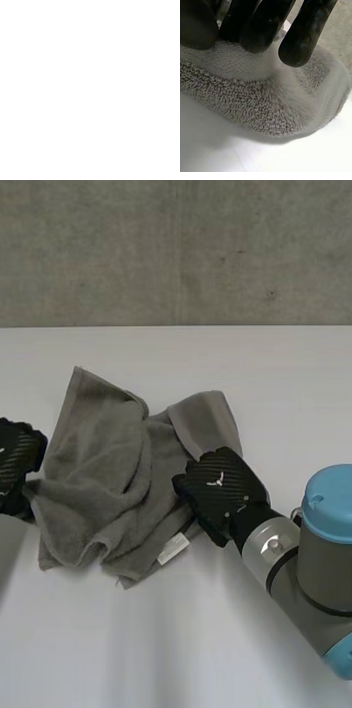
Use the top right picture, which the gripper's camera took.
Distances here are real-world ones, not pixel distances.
The distance from the spot at pixel (x=343, y=59) to the spot at pixel (x=348, y=71) is 1.4 in.
The z-distance from the camera to the spot at pixel (x=349, y=20) is 25.0 in.
The range from the camera to the spot at pixel (x=348, y=71) is 25.1 in.
The 3D distance between the spot at pixel (x=334, y=30) and the spot at pixel (x=349, y=20) comes to 1.8 in.
The depth of the spot at pixel (x=334, y=30) is 25.9 in.
The camera sees the spot at pixel (x=343, y=59) at a depth of 25.4 in.
